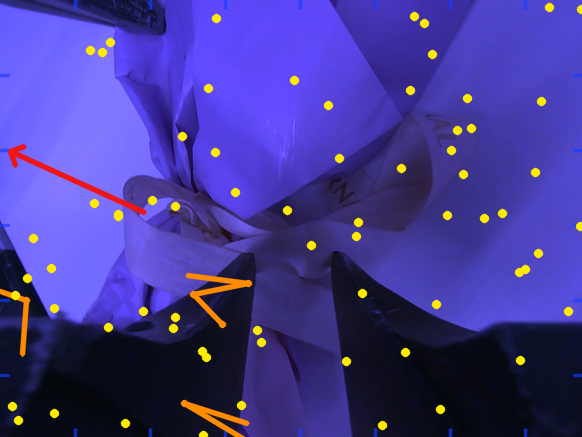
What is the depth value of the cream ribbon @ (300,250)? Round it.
Relative to the camera, the cream ribbon @ (300,250) sits at a depth of 14 cm.
